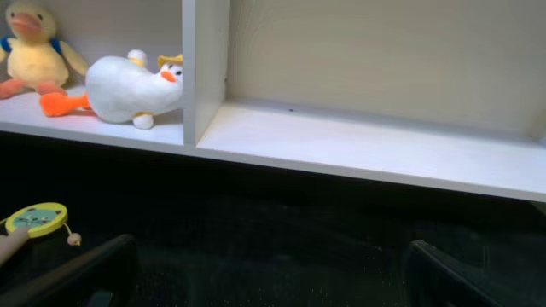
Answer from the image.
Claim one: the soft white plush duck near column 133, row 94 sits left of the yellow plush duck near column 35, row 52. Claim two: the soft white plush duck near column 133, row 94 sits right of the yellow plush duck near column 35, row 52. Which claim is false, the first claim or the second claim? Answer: The first claim
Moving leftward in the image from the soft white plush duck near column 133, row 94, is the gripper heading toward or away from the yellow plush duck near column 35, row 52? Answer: Toward
